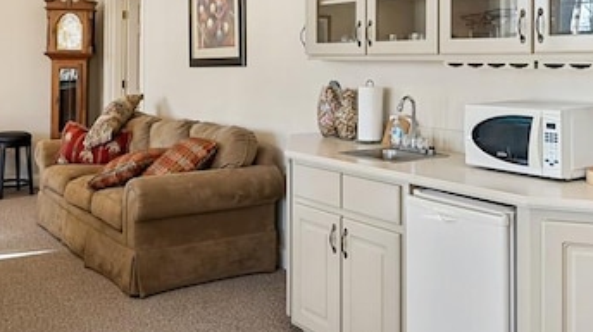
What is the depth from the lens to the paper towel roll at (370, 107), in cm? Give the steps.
Opposite edges: (371, 79), (369, 143)
Actual size across the line of sight ≈ 32.6 cm
Size in pixels = √((371 - 369)² + (143 - 79)²) = 64 px
Focal length ≈ 680 px
Depth = focal length · actual size / size in pixels = 680 · 32.6 / 64 = 346.4 cm
